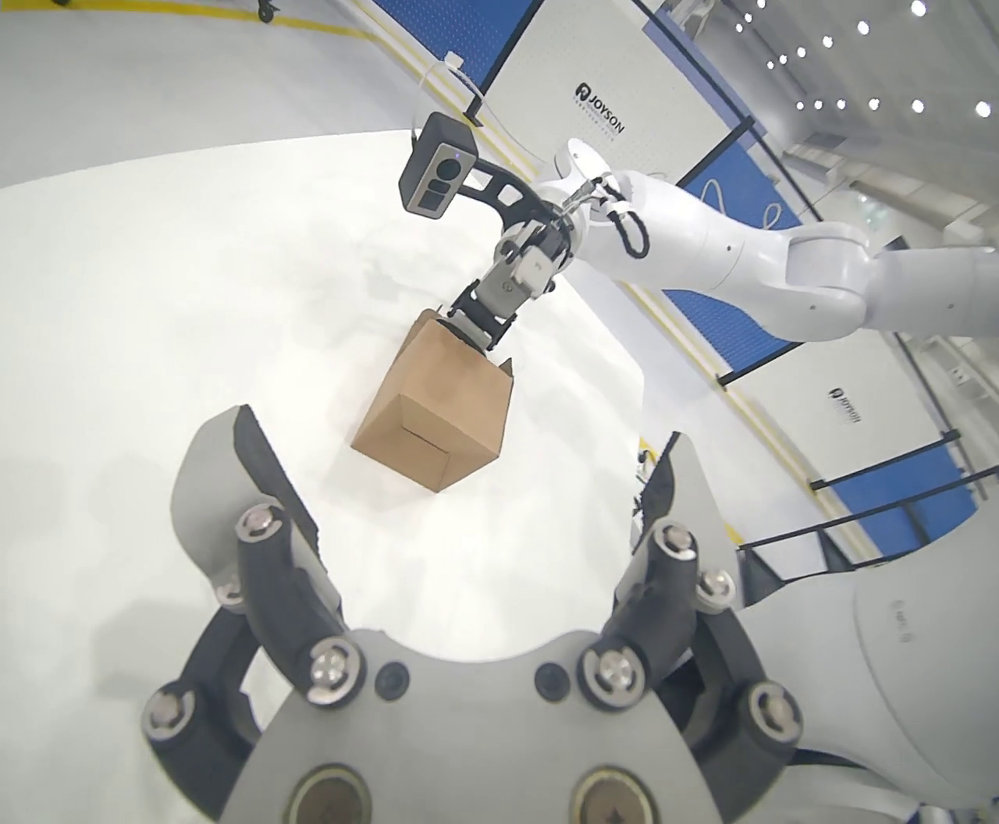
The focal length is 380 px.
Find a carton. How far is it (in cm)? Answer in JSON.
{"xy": [438, 405], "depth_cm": 24.1}
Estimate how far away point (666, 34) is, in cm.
198.5
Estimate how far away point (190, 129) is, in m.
1.10
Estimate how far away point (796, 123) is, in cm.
337.0
